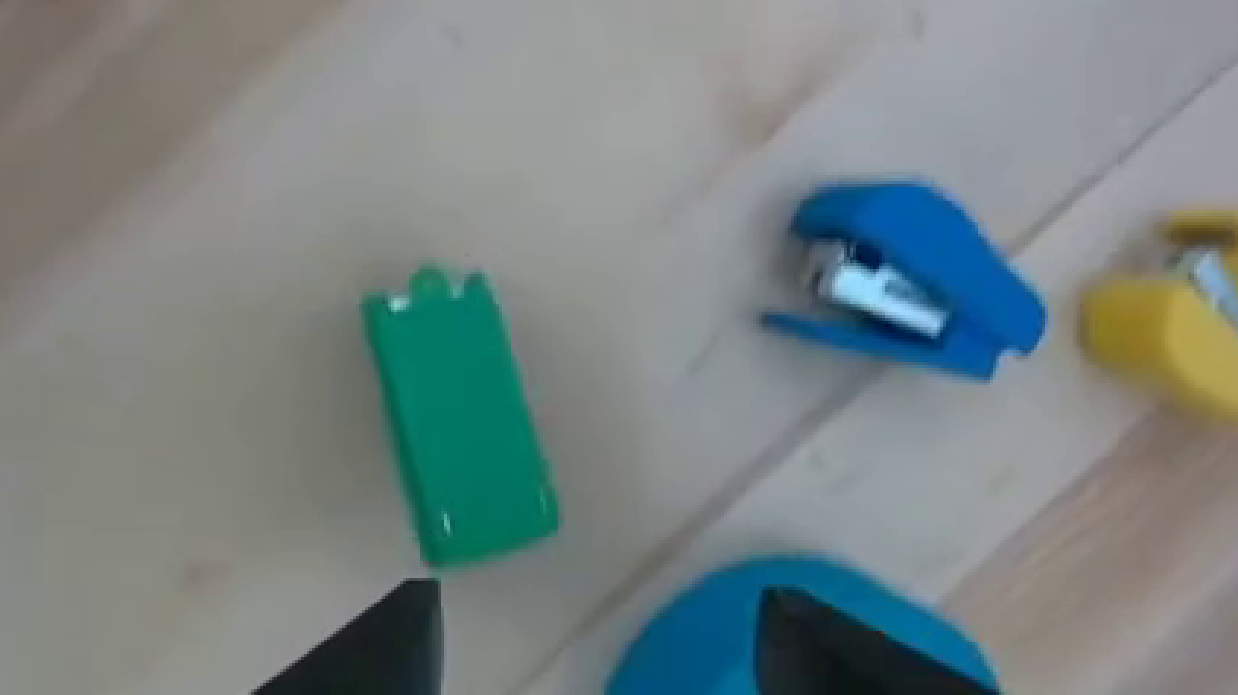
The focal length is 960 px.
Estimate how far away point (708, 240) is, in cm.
14.9
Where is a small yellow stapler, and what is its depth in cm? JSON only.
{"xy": [1195, 328], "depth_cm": 15.6}
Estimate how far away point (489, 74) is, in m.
0.135
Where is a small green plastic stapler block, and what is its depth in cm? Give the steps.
Position in the image: (474, 471)
Edges: (418, 271), (497, 553)
Apparent size = √((497 − 418)² + (553 − 271)²) = 293 px
True size ≈ 3.8 cm
Distance from the camera = focal length × true size ÷ apparent size = 960 × 3.8 ÷ 293 = 12.5 cm
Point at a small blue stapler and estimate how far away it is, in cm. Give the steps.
Position in the image: (935, 305)
Edges: (809, 247), (1043, 308)
Apparent size = √((1043 − 809)² + (308 − 247)²) = 242 px
True size ≈ 3.8 cm
Distance from the camera = focal length × true size ÷ apparent size = 960 × 3.8 ÷ 242 = 15.1 cm
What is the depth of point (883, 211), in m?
0.137
